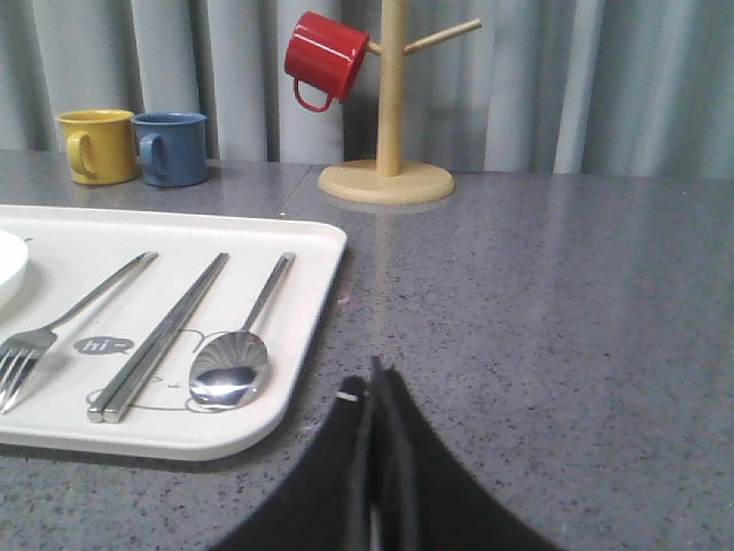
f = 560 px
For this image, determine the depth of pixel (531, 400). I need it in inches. About 10.7 in.
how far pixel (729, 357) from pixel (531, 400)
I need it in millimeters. Somewhere around 125 mm.
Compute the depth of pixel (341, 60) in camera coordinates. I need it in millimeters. About 548 mm from the camera.
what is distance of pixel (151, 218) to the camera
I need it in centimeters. Close to 47.6 cm.
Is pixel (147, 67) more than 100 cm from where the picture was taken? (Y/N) N.
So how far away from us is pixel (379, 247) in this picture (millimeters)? That's 454 mm.
